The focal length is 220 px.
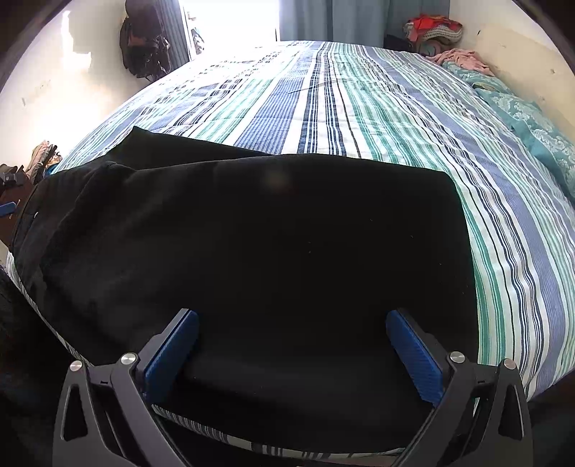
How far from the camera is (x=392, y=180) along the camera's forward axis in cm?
13.0

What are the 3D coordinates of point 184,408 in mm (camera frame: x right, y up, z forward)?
(-50, -76, 75)

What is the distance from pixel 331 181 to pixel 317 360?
0.102 metres

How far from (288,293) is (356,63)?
863 mm

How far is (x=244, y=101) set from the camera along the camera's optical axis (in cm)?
31.6

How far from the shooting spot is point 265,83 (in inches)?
14.86

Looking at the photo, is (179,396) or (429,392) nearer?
(429,392)

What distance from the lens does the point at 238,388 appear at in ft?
0.282

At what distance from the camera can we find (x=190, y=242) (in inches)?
5.06

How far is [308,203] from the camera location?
12.9 centimetres

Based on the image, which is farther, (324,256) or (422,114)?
(422,114)

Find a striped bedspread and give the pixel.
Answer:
(359, 104)

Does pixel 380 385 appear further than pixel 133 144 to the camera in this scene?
No

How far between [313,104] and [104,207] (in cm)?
31.9

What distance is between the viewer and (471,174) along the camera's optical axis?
19.2 cm

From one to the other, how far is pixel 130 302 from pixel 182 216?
68mm

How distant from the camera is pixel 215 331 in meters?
0.105

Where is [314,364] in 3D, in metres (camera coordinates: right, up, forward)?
(0.011, -0.055, 0.094)
